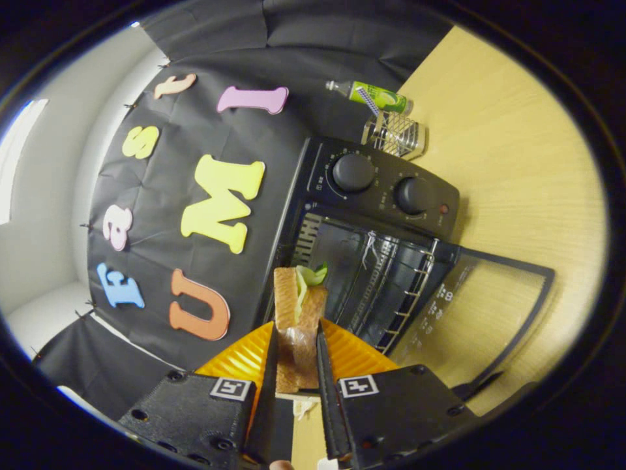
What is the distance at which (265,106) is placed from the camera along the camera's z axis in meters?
0.65

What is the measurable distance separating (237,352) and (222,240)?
680mm

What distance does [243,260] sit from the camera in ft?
2.28

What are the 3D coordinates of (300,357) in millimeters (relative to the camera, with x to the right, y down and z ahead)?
(-6, 84, 109)

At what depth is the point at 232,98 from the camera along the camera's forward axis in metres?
0.67

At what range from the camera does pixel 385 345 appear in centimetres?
23.2

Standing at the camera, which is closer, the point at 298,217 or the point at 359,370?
the point at 359,370

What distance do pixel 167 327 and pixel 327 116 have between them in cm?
121.6

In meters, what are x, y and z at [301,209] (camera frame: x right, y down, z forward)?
(-0.009, -0.024, 0.178)

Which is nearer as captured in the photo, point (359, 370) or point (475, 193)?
point (359, 370)

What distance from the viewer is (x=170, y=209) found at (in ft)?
2.42

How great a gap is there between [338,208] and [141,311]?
113.7cm

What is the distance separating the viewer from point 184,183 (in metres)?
0.73

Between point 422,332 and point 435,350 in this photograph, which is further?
point 422,332

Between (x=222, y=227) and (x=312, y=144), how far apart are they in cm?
62.8

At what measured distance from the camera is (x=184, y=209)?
733mm

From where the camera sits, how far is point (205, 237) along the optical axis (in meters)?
0.72
